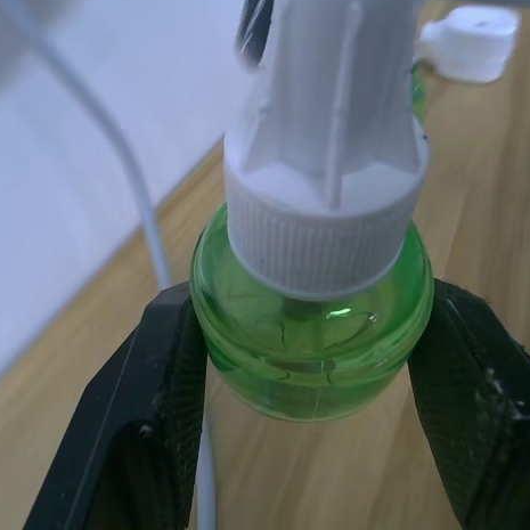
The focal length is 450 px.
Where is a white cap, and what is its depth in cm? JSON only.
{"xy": [336, 225], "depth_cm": 5.5}
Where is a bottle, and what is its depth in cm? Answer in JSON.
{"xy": [314, 282], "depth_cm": 6.0}
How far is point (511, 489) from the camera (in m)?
0.061
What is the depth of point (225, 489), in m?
0.184
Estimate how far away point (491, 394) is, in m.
0.061
